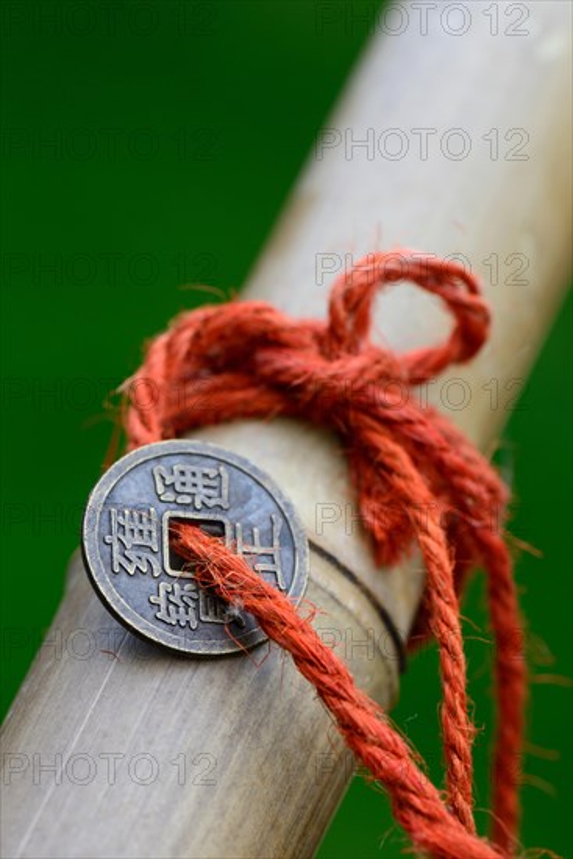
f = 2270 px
**Question:** What distance is the silver coin at (152,556) from the camera at? Use cm. Leave out the unit.
**Answer:** 23

**Question:** Determine whether the silver coin at (152,556) is wider than 5 centimeters.
**Answer:** No

